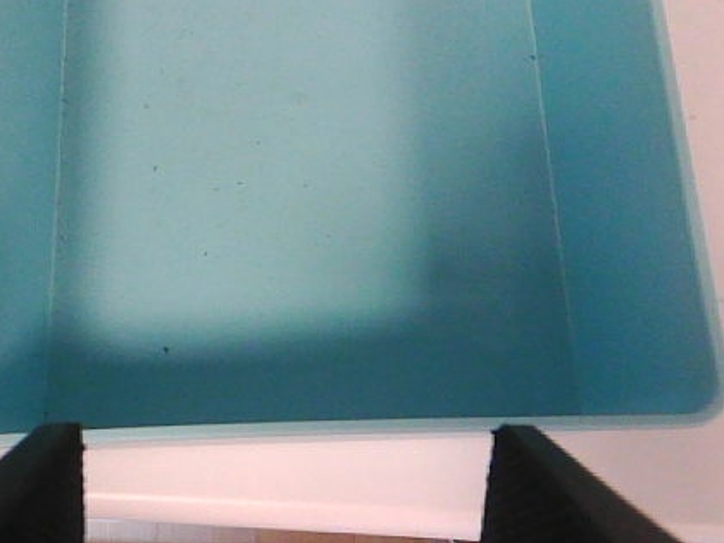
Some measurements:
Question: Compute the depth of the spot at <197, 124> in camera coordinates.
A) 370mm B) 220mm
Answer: A

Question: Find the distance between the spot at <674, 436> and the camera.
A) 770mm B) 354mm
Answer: B

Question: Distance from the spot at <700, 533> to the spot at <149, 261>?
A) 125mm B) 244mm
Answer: B

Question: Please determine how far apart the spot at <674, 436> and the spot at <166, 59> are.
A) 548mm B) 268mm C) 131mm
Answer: B

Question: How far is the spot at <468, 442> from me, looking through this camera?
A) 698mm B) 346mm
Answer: B

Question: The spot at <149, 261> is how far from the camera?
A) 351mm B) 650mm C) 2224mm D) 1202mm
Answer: A

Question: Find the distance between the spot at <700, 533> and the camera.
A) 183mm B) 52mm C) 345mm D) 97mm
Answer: C

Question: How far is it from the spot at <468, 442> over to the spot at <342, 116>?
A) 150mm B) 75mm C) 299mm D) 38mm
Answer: A

